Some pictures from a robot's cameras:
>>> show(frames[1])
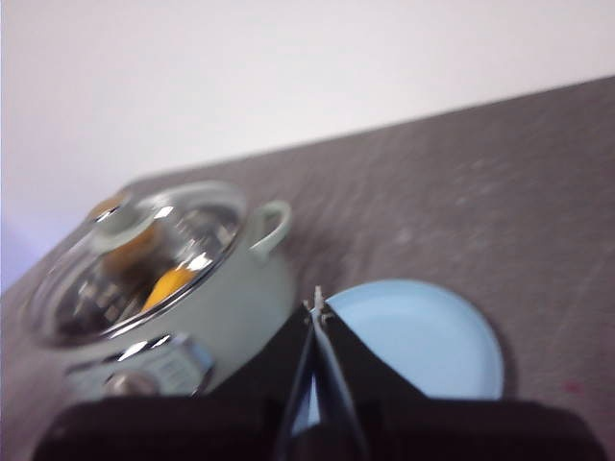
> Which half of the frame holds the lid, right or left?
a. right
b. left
b
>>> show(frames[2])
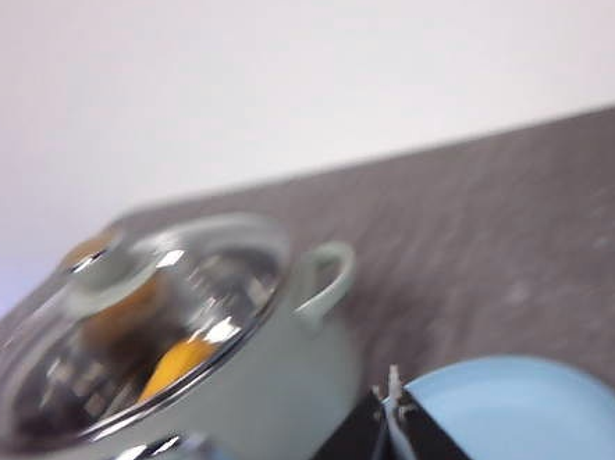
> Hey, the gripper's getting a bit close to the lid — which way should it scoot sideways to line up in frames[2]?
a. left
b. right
a
